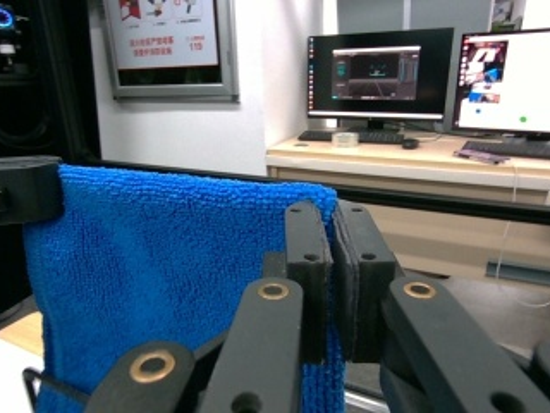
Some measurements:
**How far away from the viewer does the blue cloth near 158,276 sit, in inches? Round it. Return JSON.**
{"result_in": 6}

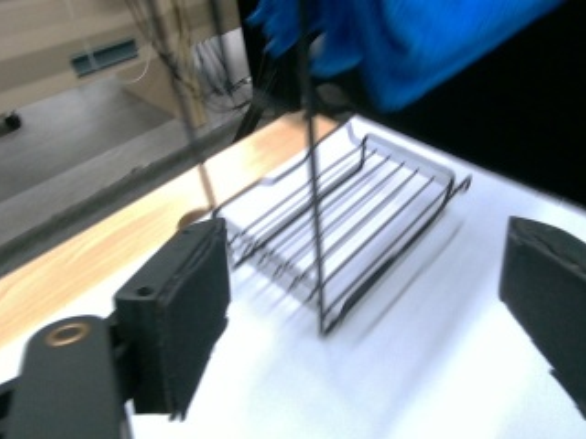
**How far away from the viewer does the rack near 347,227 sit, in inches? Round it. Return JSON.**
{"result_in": 16}

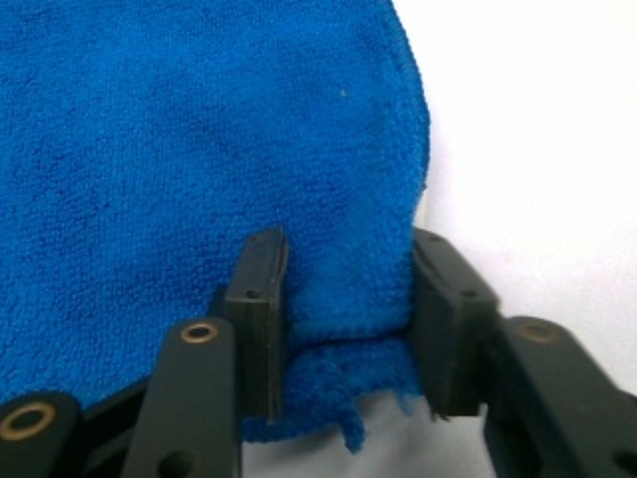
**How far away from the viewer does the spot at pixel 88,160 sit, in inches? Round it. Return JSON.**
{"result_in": 4}

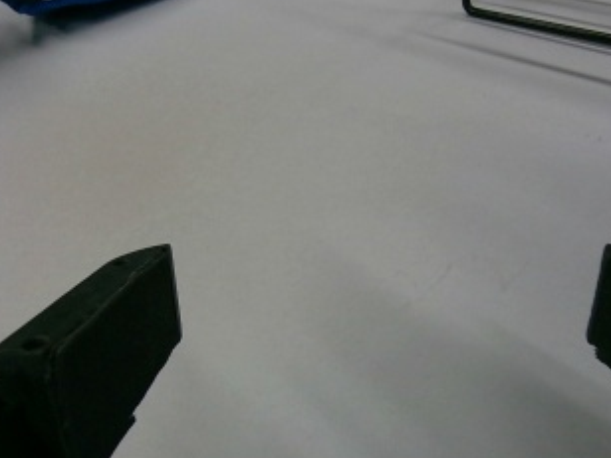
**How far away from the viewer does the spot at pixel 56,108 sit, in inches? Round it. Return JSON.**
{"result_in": 11}

